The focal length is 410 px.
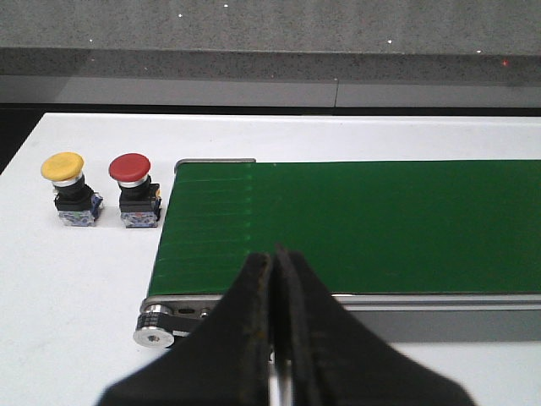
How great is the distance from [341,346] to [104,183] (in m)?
0.470

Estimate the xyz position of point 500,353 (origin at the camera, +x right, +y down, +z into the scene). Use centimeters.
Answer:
(18.4, 13.7, 33.7)

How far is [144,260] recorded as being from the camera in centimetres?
40.6

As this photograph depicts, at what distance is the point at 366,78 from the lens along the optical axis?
1.814 ft

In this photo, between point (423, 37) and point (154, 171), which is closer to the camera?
point (154, 171)

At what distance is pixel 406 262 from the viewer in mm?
320

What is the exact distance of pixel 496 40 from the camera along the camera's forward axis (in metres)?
0.551

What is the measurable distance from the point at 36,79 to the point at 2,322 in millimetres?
347

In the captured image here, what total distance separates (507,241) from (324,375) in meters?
0.329

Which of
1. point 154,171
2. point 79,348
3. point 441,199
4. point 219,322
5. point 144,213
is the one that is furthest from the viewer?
point 154,171

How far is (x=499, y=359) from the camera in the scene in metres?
0.334

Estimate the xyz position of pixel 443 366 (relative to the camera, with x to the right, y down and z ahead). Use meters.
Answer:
(0.136, 0.144, 0.330)

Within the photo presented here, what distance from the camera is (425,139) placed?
55.0 centimetres

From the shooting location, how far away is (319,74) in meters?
0.550

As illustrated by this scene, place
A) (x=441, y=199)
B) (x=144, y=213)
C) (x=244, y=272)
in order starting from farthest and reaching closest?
(x=144, y=213), (x=441, y=199), (x=244, y=272)

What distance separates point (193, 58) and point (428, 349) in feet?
1.390

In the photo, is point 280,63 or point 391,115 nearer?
point 280,63

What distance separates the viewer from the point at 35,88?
57.8 cm

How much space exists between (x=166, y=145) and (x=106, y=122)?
105 millimetres

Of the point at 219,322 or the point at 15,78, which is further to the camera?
the point at 15,78

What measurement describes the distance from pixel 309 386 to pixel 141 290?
0.346 m

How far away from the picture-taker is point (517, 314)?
0.319 m

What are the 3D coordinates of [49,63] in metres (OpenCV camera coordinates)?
(-0.290, -0.159, 0.547)
